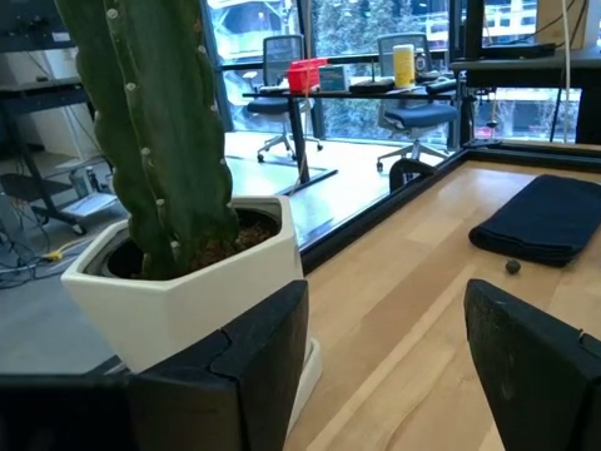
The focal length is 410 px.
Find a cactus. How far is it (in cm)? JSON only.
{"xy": [139, 36], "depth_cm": 19.4}
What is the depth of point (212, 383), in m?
0.056
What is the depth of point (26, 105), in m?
2.683
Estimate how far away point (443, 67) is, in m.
2.720
